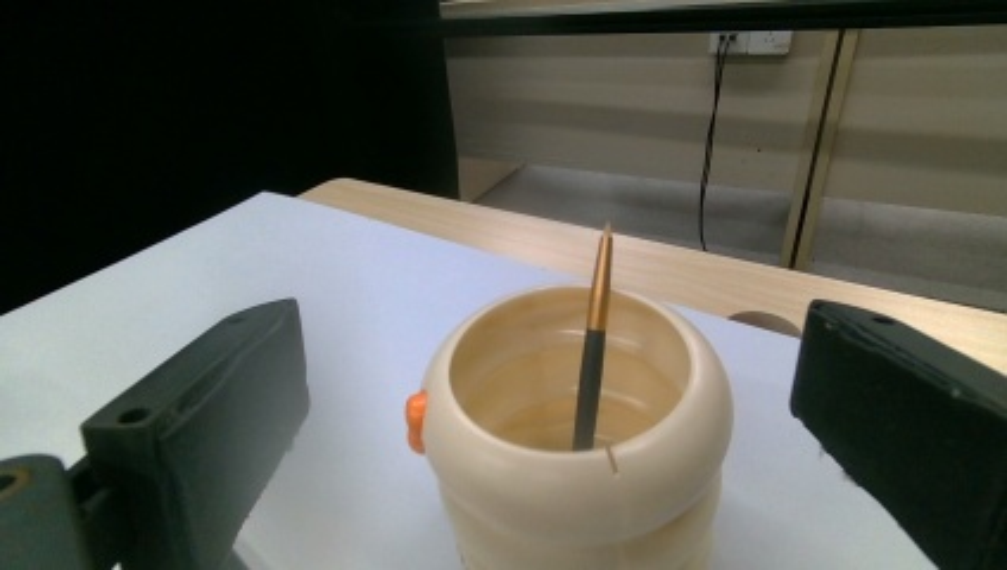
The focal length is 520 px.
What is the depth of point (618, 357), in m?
0.22
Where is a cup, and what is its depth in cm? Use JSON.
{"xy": [606, 507], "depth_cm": 13.6}
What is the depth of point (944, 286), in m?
1.27
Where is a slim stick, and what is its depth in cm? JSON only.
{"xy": [592, 362], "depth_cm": 18.5}
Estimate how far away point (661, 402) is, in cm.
20.9
